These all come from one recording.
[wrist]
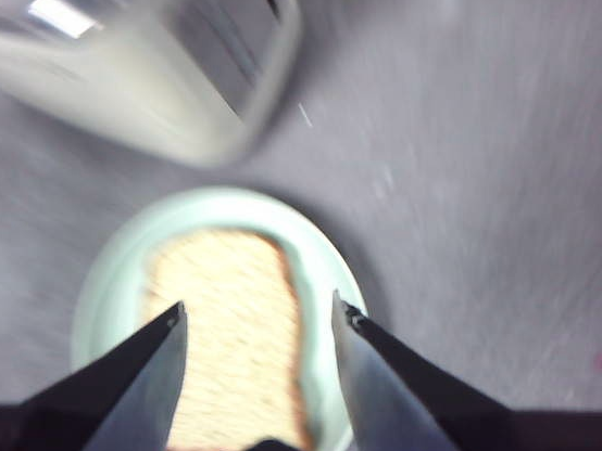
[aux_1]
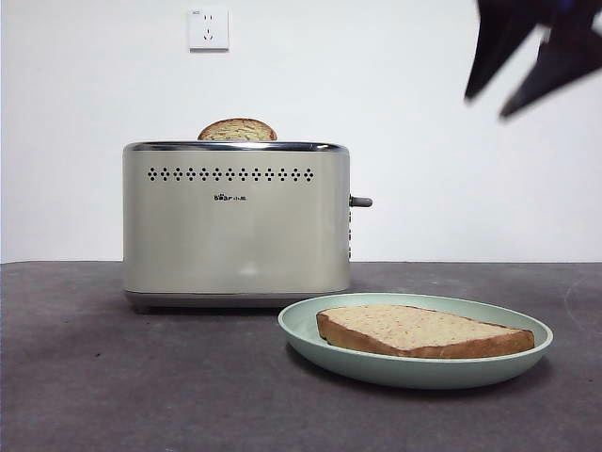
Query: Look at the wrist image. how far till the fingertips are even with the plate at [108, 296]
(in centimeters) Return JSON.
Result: {"estimate_cm": 20.2}
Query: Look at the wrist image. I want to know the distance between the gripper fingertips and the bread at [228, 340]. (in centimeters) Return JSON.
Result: {"estimate_cm": 20.0}
